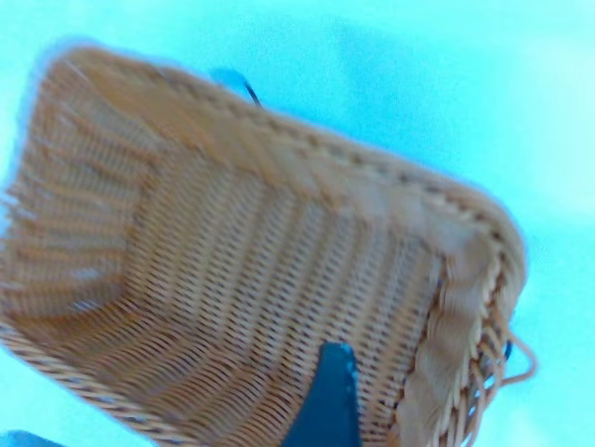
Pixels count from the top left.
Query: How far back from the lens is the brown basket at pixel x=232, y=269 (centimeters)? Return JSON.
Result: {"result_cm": 43.9}
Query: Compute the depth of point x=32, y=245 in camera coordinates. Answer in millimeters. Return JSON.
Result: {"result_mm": 403}
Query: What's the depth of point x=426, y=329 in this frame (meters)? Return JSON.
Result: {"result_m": 0.400}
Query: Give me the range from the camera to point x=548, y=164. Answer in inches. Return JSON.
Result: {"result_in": 15.1}
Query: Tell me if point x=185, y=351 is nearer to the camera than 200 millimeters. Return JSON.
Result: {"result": false}
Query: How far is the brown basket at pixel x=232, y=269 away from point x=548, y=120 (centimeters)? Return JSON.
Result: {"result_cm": 24.8}
